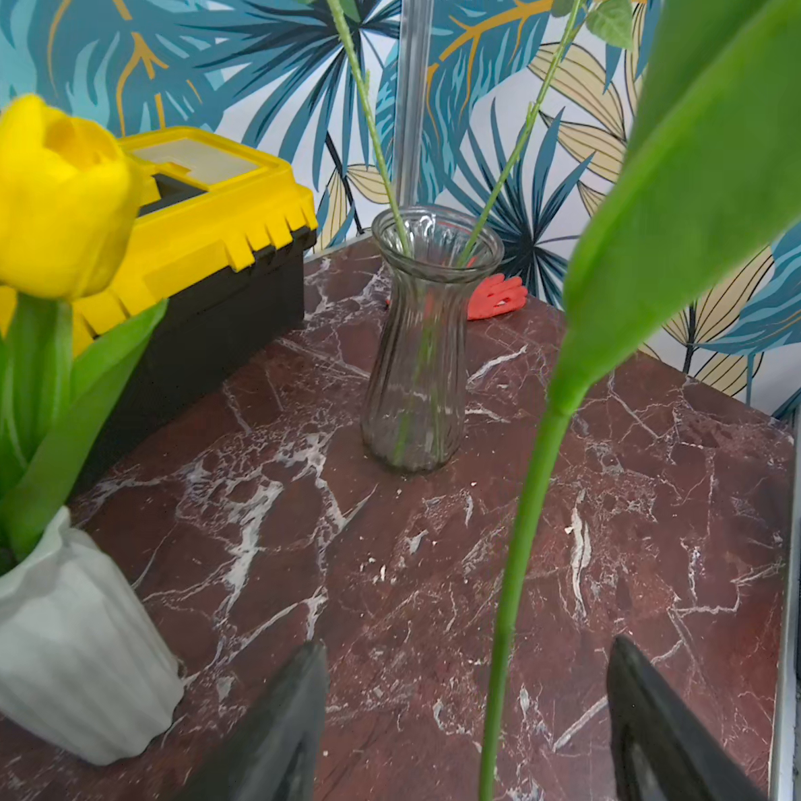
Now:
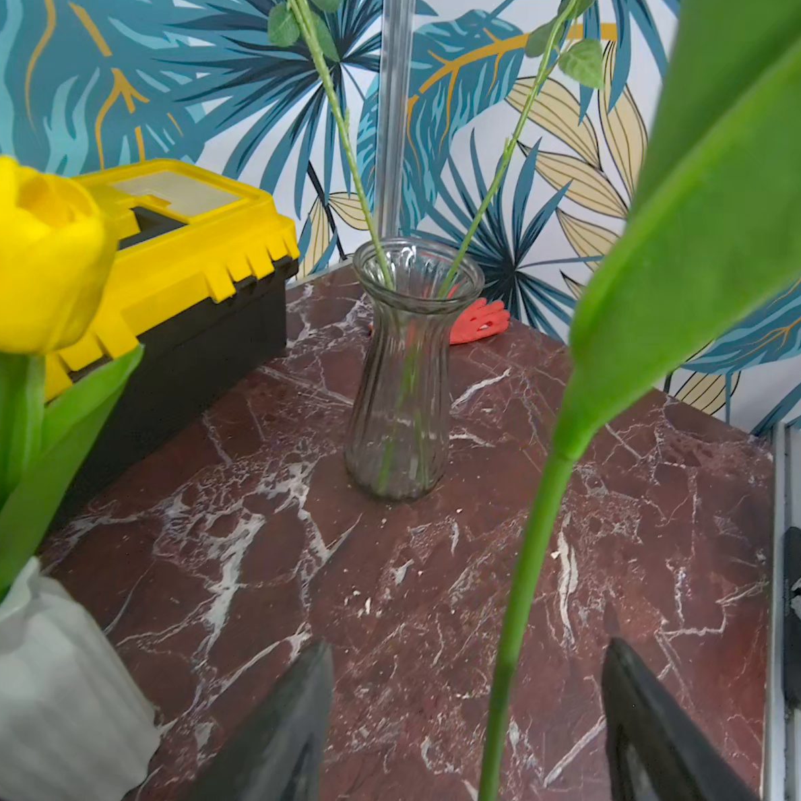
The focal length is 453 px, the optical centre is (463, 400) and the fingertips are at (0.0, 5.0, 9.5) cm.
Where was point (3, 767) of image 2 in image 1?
[41, 707]
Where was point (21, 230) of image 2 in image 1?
[49, 170]
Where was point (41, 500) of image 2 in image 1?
[70, 450]
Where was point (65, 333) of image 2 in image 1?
[92, 279]
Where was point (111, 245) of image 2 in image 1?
[137, 194]
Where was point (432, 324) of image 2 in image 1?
[450, 294]
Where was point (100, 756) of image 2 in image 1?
[128, 702]
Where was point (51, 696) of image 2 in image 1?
[82, 640]
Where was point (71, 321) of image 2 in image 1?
[98, 267]
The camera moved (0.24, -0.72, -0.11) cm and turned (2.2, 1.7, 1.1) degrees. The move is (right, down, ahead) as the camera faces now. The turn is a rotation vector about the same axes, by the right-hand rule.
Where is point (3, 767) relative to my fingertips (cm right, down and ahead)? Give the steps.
Match in image 1: (41, 707)
Lens distortion: small, but non-square pixels can throw off triangulation
Depth ≈ 18.9 cm
Right of the camera ≈ -19.3 cm
Down from the camera ≈ 14.4 cm
Offset = (right, down, depth) − fingertips = (-19.3, 14.4, 18.9) − (0.0, 5.0, 9.5) = (-19.3, 9.4, 9.4) cm
Between the fingers? no
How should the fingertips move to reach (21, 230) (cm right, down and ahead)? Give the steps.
Match in image 1: (49, 170)
Lens distortion: small
With the camera's turn undone = (49, 170) rotated by (-2.2, -1.7, -1.1) degrees = (27, 194)
Disparity in y = 194 − 230 = -36 px
Pixels from centre = 194 − 400 = -206 px
Depth = (focal length × move down − pixels from centre × move ahead) ÷ disparity = (453 × (-0.72) − (-206) × (-0.11)) ÷ (-36) = (-326.16 − 22.66) ÷ (-36) = -348.82 ÷ (-36) = 9.7 cm
Right of the camera ≈ -9.5 cm
Down from the camera ≈ -3.4 cm
Offset = (right, down, depth) − fingertips = (-9.5, -3.4, 9.7) − (0.0, 5.0, 9.5) = (-9.5, -8.4, 0.2) cm
Between the fingers? no
